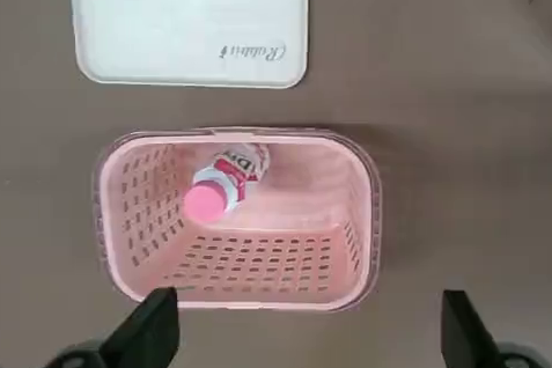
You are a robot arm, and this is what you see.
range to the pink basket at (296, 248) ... 62 cm.
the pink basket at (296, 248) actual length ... 30 cm.
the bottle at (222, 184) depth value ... 45 cm.
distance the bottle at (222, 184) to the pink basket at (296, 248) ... 21 cm.
